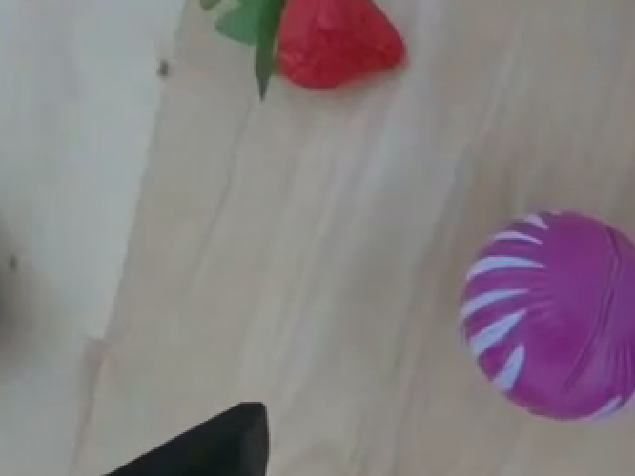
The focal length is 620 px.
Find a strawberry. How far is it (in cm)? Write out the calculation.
Pixel: (315, 25)
Endpoints: (227, 37), (399, 37)
Size in the image = 399 − 227 = 172 px
Physical size ≈ 4.5 cm
Depth = focal length × physical size ÷ size in the image = 620 × 4.5 ÷ 172 = 16.2 cm
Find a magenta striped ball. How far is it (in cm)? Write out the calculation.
Pixel: (565, 320)
Endpoints: (564, 214), (564, 417)
Size in the image = 417 − 214 = 203 px
Physical size ≈ 5.1 cm
Depth = focal length × physical size ÷ size in the image = 620 × 5.1 ÷ 203 = 15.6 cm
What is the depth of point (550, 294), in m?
0.145
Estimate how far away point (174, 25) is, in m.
0.182
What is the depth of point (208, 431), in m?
0.093
